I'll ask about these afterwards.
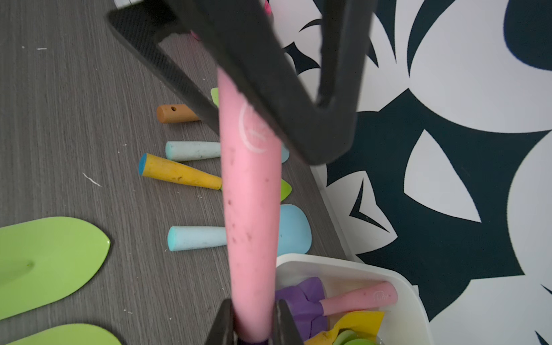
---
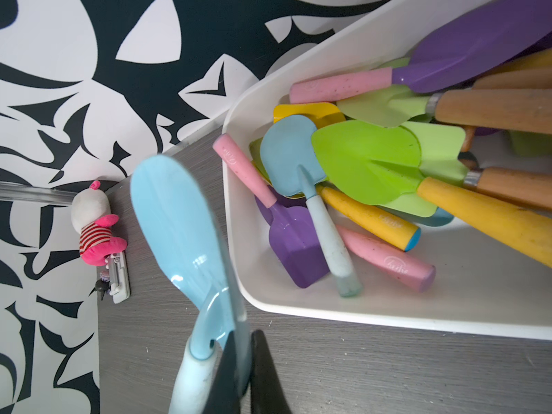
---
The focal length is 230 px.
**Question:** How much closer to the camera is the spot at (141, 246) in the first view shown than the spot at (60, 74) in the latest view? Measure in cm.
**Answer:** 5.4 centimetres

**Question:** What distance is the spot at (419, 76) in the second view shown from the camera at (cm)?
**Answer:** approx. 21.9 centimetres

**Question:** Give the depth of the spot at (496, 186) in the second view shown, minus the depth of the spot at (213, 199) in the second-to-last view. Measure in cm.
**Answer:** -11.8 centimetres

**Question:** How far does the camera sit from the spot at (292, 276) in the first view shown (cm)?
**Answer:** approx. 28.0 centimetres

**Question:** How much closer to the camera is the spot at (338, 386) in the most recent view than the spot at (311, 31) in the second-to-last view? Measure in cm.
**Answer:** 15.4 centimetres

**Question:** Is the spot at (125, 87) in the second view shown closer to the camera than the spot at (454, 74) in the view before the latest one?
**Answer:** no

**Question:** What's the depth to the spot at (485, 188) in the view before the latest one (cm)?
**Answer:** approx. 27.0 centimetres

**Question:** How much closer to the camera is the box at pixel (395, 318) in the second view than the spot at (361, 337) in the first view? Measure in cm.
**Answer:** 10.9 centimetres

